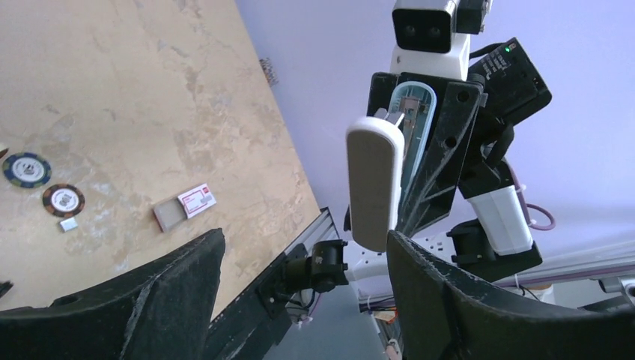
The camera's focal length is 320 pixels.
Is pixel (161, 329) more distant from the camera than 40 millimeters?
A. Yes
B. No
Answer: A.
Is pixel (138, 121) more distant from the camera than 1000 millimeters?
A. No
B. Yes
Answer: A.
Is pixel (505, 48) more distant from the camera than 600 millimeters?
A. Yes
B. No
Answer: B.
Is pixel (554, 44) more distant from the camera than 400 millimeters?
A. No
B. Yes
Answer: B.
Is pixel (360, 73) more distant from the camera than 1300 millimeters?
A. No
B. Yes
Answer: A.
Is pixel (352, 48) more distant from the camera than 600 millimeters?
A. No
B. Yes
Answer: B.
